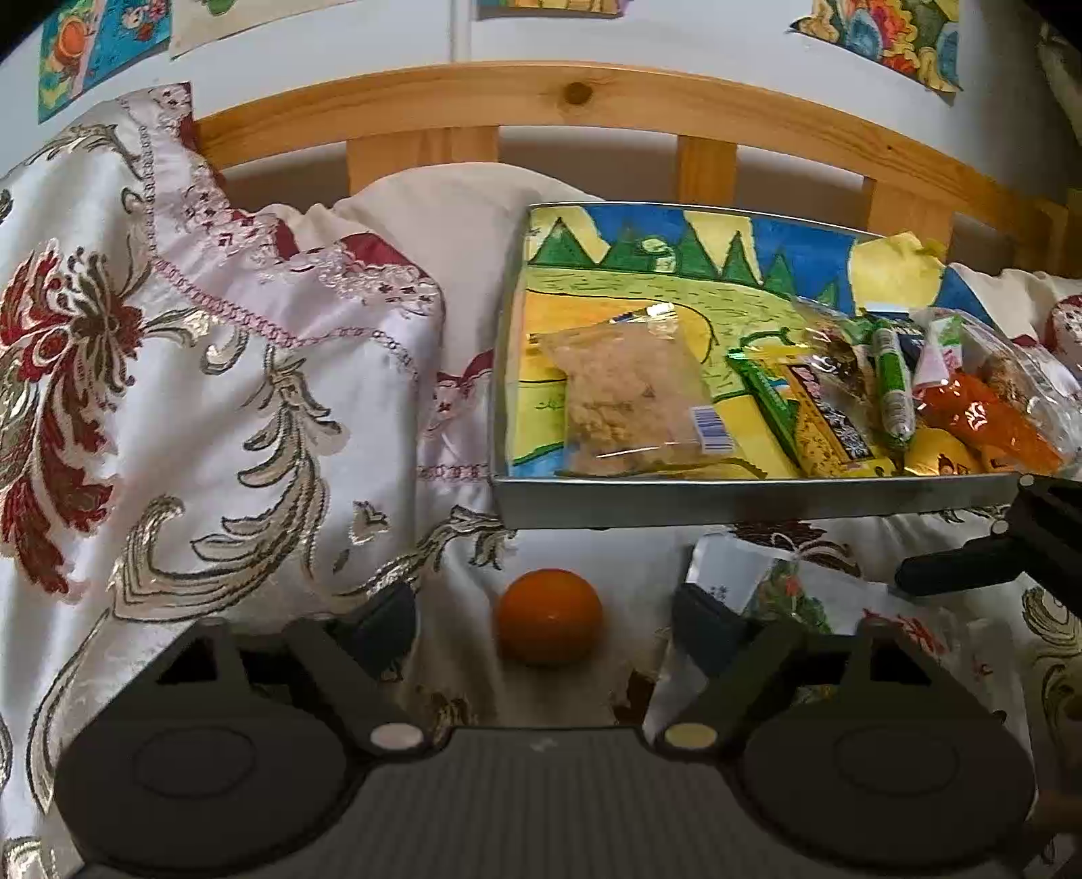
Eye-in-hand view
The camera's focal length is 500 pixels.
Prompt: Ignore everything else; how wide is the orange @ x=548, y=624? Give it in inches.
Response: The orange @ x=548, y=624: about 1.4 in.

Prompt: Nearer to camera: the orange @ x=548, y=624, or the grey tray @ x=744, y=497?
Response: Should be the orange.

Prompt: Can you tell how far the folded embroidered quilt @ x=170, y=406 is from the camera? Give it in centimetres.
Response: 17.9 cm from the camera.

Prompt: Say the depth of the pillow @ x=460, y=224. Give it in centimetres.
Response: Approximately 29.9 cm.

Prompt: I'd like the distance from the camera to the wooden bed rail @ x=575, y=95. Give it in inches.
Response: It's 11.6 in away.

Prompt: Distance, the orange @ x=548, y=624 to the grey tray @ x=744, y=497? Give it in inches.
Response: My estimate is 3.7 in.

